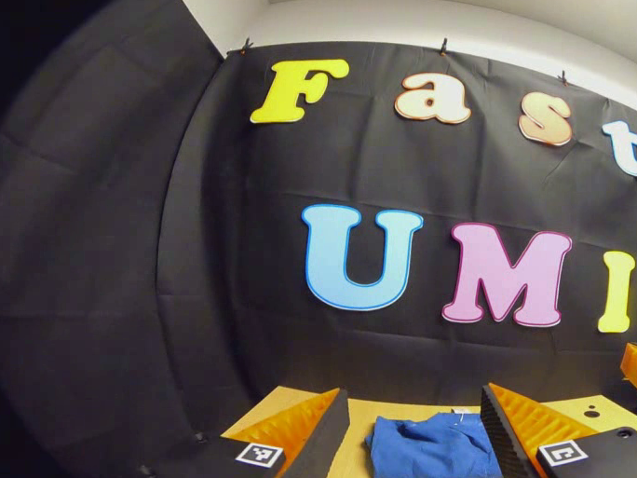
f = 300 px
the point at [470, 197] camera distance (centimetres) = 66
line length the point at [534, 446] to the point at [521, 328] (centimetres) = 70
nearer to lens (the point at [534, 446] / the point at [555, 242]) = point at [534, 446]
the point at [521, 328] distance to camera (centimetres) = 57
